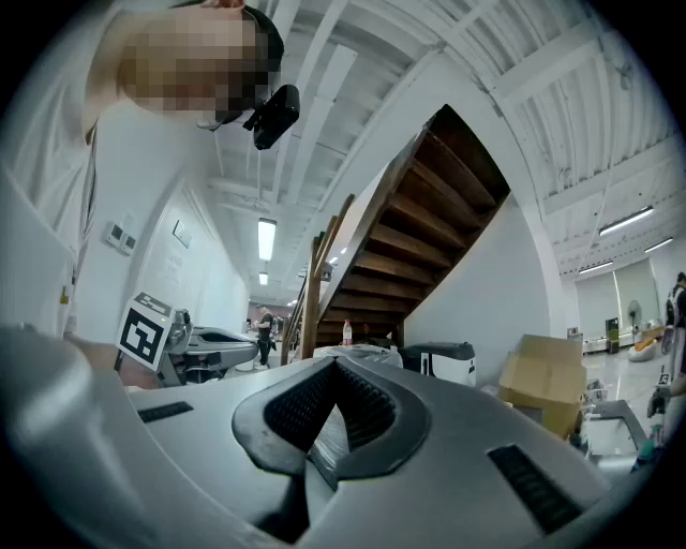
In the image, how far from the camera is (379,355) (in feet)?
3.252

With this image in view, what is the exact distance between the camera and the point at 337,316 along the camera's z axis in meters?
1.876

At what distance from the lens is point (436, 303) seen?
5.918ft

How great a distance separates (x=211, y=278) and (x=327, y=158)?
1.859 metres

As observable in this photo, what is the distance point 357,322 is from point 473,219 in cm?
171.6

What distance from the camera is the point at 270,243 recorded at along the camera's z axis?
205.0 centimetres

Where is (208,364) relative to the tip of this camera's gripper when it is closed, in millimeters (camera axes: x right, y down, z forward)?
(-160, 59, 50)

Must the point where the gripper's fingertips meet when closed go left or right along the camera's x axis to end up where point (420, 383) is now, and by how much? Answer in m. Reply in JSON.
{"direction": "right", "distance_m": 0.047}

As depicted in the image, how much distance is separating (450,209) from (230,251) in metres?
2.907

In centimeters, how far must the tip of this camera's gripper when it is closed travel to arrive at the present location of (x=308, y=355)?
179.9

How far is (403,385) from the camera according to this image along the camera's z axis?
0.066 m

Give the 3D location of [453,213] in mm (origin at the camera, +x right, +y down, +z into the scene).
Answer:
(1019, -555, 1227)

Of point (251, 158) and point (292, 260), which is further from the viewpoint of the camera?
point (292, 260)

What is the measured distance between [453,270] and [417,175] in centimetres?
124.2

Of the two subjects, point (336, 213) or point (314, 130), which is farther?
point (336, 213)

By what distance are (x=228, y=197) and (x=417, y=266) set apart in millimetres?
2225

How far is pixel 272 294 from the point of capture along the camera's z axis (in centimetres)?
471.1

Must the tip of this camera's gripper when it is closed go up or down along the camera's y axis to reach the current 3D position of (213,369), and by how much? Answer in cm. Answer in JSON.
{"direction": "down", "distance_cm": 6.9}

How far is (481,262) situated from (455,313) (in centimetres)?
63.2

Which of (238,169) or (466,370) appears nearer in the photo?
(466,370)

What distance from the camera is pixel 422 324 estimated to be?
1949mm

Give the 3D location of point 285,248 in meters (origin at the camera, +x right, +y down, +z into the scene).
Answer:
(-0.991, -0.499, 2.833)

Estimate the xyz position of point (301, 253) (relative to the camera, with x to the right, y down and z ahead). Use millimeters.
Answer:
(-679, -389, 2792)

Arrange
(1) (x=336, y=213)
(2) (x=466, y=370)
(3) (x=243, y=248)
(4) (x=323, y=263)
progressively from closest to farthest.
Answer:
(2) (x=466, y=370) < (1) (x=336, y=213) < (4) (x=323, y=263) < (3) (x=243, y=248)

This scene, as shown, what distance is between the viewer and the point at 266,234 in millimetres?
1802

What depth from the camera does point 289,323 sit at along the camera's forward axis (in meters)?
3.289

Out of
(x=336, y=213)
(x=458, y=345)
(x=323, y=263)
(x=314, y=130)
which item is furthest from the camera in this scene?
(x=323, y=263)
